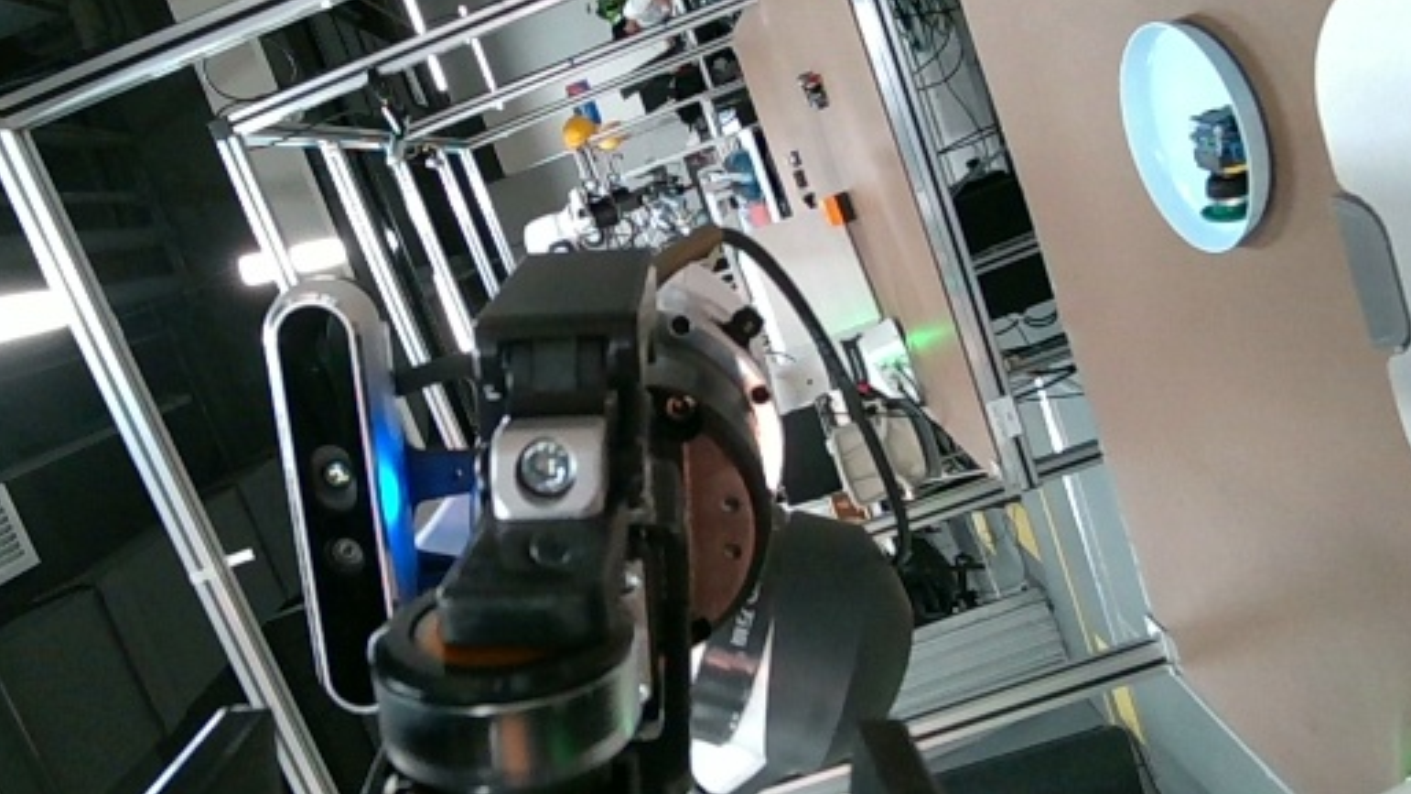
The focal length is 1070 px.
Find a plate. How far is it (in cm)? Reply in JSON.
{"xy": [1187, 89], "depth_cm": 79.7}
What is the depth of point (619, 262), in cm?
27.9
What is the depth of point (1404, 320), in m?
0.398
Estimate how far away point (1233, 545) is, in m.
1.042
